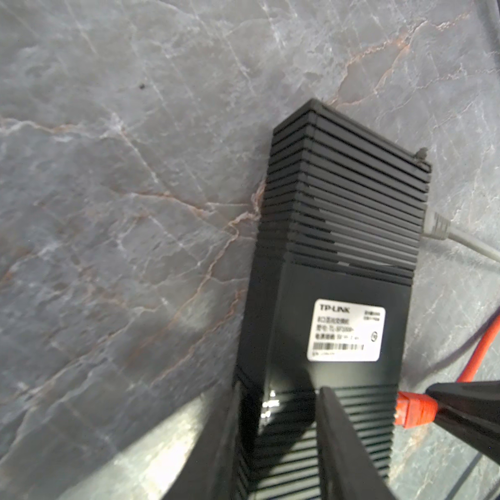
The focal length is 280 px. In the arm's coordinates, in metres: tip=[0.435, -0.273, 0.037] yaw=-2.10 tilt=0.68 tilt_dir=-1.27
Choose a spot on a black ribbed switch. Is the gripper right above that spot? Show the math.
Black ribbed switch: pixel (336, 242)
Going straight down, the gripper lands at: (270, 409)
Error right in the image: about 0.022 m
Error up in the image: about 0.052 m
Image right, in the arm's axes = (cos(yaw), sin(yaw)) = (cos(-2.10), sin(-2.10)) = (-0.505, -0.863)
Image up, in the arm's axes = (-sin(yaw), cos(yaw)) = (0.863, -0.505)
Move = error right * image right + error up * image up = 0.022 * (-0.505, -0.863) + 0.052 * (0.863, -0.505) = (0.034, -0.045) m
Goal = tip + move = (0.435, -0.273) + (0.034, -0.045) = (0.469, -0.318) m
Distance to move = sqrt(0.034^2 + (-0.045)^2) = 0.056 m
Lined up (within 0.02 m)? 0.056 >= 0.02, so no
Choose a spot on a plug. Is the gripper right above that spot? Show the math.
Plug: pixel (414, 411)
Going straight down, the gripper lands at: (270, 409)
Error right in the image: about 0.079 m
Error up in the image: about -0.023 m
Image right, in the arm's axes = (cos(yaw), sin(yaw)) = (cos(-2.10), sin(-2.10)) = (-0.505, -0.863)
Image up, in the arm's axes = (-sin(yaw), cos(yaw)) = (0.863, -0.505)
Move = error right * image right + error up * image up = 0.079 * (-0.505, -0.863) + (-0.023) * (0.863, -0.505) = (-0.060, -0.057) m
Goal = tip + move = (0.435, -0.273) + (-0.060, -0.057) = (0.375, -0.330) m
Distance to move = sqrt((-0.060)^2 + (-0.057)^2) = 0.083 m
Lined up (within 0.02 m)? 0.083 >= 0.02, so no
